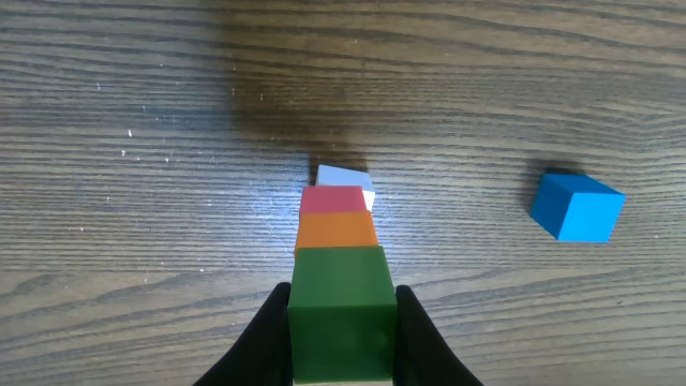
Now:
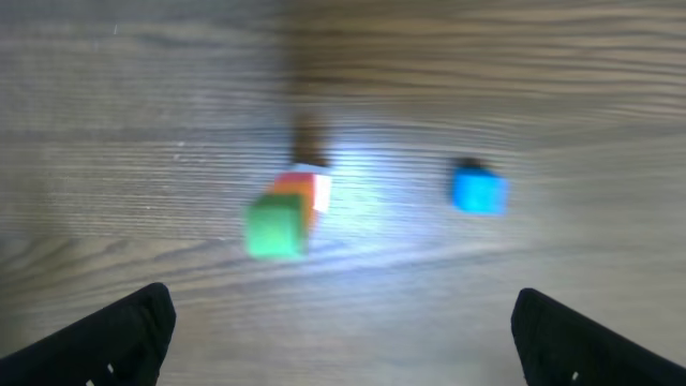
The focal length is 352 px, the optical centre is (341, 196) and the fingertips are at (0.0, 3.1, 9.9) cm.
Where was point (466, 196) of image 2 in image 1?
[566, 219]
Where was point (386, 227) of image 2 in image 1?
[442, 252]
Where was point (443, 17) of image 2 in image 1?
out of view
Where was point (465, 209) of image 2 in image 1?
[557, 233]
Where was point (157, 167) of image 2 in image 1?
[90, 169]
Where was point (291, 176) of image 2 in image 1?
[327, 194]
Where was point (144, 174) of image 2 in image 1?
[69, 179]
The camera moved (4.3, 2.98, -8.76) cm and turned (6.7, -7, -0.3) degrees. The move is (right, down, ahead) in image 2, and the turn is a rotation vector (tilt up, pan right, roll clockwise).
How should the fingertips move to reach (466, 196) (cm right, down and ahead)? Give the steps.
Same point in image 1: (566, 219)
Lens distortion: small
Corrected for the turn = (566, 219) rotated by (-6.7, 7, 0.3) degrees = (636, 267)
Shift in x = 636 - 466 = 170 px
Pixels from centre = 636 - 341 = 295 px
Depth = (focal length · move right - pixels from centre · move ahead) / shift = (352 · 4.3 - 295 · (-8.76)) / 170 = (1513.6 - (-2584.2)) / 170 = 4097.8 / 170 = 24.1 cm
Right of the camera = (x - centre x) · depth / focal length = (466 - 341) · 24.1 / 352 = 8.6 cm
Down from the camera = (y - centre y) · depth / focal length = (196 - 196) · 24.1 / 352 = 0.0 cm
Offset = (right, down, depth) - fingertips = (8.6, 0.0, 24.1) - (0.0, 3.1, 9.9) = (8.6, -3.1, 14.2) cm
If I closed now, would that point be between the fingertips? no
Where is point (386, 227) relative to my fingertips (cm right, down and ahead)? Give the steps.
Same point in image 1: (442, 252)
Lens distortion: small
Corrected for the turn = (442, 252) rotated by (-6.7, 7, 0.3) degrees = (494, 300)
Shift in x = 494 - 386 = 108 px
Pixels from centre = 494 - 341 = 153 px
Depth = (focal length · move right - pixels from centre · move ahead) / shift = (352 · 4.3 - 153 · (-8.76)) / 108 = (1513.6 - (-1340.28)) / 108 = 2853.88 / 108 = 26.4 cm
Right of the camera = (x - centre x) · depth / focal length = (386 - 341) · 26.4 / 352 = 3.4 cm
Down from the camera = (y - centre y) · depth / focal length = (227 - 196) · 26.4 / 352 = 2.3 cm
Offset = (right, down, depth) - fingertips = (3.4, 2.3, 26.4) - (0.0, 3.1, 9.9) = (3.4, -0.8, 16.5) cm
If I closed now, would that point be between the fingertips? no
